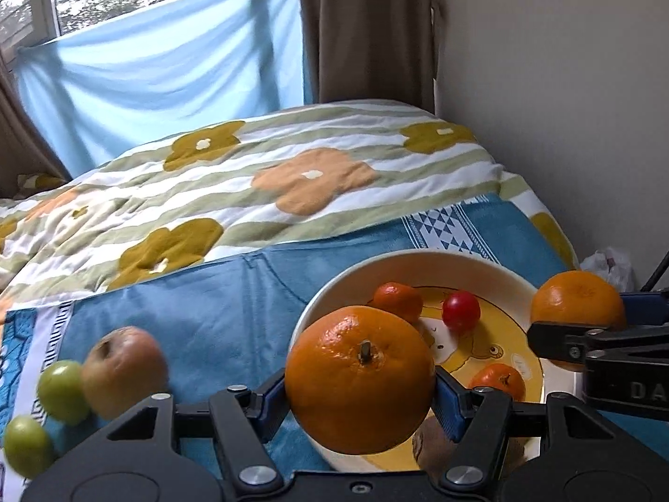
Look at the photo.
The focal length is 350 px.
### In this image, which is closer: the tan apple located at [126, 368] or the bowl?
Looks like the tan apple.

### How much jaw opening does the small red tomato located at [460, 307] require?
Around 3.0 centimeters across.

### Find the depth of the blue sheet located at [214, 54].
Approximately 111.4 centimeters.

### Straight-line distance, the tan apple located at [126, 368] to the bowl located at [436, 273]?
They're about 25.5 centimeters apart.

